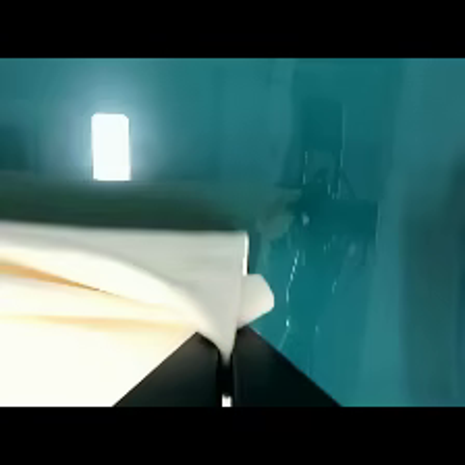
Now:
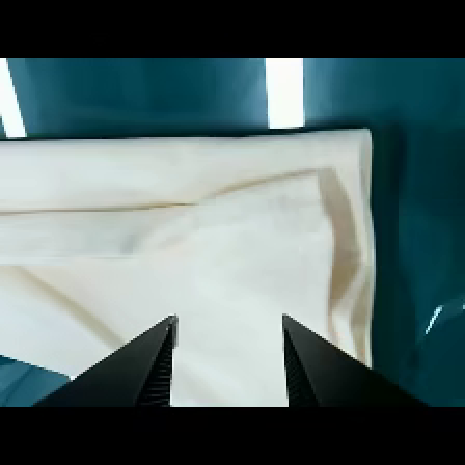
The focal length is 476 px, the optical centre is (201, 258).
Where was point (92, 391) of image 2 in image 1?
on the gripper
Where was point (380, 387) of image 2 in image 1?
on the gripper
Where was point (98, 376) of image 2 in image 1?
on the gripper
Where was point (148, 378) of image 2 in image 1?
on the gripper
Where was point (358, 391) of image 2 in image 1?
on the gripper
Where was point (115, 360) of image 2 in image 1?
on the gripper
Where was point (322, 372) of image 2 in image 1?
on the gripper
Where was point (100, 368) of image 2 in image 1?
on the gripper
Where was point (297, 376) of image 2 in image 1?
on the gripper
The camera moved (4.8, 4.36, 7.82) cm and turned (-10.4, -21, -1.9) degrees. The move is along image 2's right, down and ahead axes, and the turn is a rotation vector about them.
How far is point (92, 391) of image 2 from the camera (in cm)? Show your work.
Same point in image 1: it moves with the camera, so can't triangulate
Depth ≈ 11.0 cm
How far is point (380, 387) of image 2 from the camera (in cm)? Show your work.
Same point in image 1: it moves with the camera, so can't triangulate
Depth ≈ 11.2 cm
